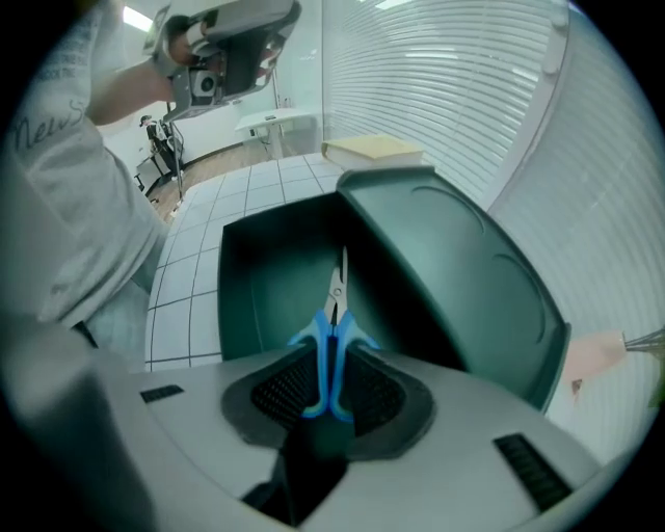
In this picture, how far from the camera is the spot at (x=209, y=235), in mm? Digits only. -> 198
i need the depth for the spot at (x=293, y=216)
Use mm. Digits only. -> 150
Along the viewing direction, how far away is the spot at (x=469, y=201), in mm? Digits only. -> 141
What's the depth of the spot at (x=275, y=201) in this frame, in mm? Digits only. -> 238
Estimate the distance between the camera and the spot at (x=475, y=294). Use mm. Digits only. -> 88
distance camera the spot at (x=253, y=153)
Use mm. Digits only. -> 1756
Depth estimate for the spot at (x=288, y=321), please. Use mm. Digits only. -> 137
